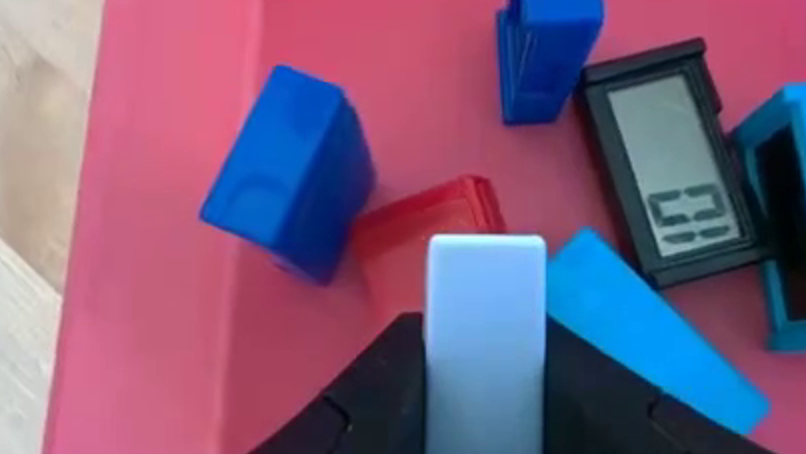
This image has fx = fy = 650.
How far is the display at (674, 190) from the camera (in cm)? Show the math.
Physical size ≈ 6.0 cm
Opposite edges: (635, 54), (700, 277)
Size in pixels = √((700 − 635)² + (277 − 54)²) = 232 px
Depth = focal length × physical size ÷ size in pixels = 650 × 6.0 ÷ 232 = 16.8 cm
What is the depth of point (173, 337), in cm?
18.2
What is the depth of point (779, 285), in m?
0.165
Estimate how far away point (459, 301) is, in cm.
8.8
